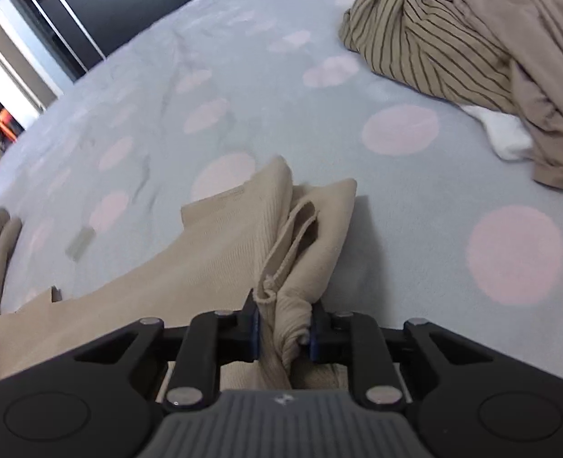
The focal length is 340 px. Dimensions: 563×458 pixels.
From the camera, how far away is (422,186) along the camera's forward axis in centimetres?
23.1

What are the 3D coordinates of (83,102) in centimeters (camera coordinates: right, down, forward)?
(-61.0, -38.0, 85.5)

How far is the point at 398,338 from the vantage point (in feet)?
0.280

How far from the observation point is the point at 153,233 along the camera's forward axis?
12.85 inches

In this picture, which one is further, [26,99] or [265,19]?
[26,99]

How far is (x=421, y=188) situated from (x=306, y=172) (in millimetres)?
101

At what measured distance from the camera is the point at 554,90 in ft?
0.563

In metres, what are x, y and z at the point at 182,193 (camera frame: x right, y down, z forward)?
(-0.105, -0.037, 0.346)

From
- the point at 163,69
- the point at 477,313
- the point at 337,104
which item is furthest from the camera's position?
the point at 163,69

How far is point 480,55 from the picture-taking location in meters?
0.233

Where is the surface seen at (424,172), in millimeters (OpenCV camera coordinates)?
(107, -42, 236)

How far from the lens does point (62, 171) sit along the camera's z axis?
569 mm

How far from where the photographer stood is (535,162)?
18.8cm

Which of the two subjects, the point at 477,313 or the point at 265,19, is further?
the point at 265,19

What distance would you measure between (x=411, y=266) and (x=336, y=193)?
0.077 metres

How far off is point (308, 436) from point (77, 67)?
280.6 centimetres

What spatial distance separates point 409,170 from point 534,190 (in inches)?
3.86

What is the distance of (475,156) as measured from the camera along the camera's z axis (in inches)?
8.79

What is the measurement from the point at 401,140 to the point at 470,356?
0.228m

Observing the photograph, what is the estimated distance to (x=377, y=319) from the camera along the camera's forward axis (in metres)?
0.191

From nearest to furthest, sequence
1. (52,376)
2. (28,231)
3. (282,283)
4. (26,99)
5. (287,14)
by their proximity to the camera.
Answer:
(52,376), (282,283), (28,231), (287,14), (26,99)

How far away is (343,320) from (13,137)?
4650 mm

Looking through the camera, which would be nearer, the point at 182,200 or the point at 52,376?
the point at 52,376
